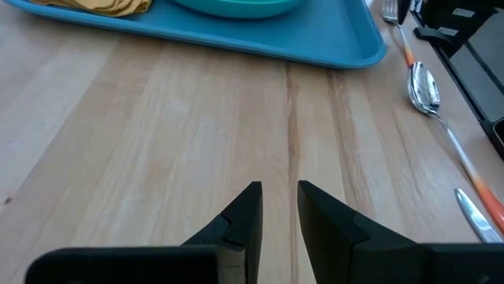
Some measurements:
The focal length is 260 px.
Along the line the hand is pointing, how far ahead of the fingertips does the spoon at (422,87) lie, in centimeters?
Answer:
~19.9 centimeters.
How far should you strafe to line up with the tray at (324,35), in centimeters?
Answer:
Right by 8.6 centimeters.
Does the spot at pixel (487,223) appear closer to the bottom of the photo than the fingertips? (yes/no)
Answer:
Yes.
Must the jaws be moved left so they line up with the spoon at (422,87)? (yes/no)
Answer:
No.
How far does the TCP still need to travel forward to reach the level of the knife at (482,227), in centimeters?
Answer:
~8.0 centimeters.
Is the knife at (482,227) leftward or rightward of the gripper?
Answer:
Right.
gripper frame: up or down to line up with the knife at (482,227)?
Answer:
Down.
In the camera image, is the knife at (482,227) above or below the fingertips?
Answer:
Below.
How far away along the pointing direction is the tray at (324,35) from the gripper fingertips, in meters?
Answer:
~0.285 meters.
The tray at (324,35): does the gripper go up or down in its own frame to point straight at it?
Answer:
Up.
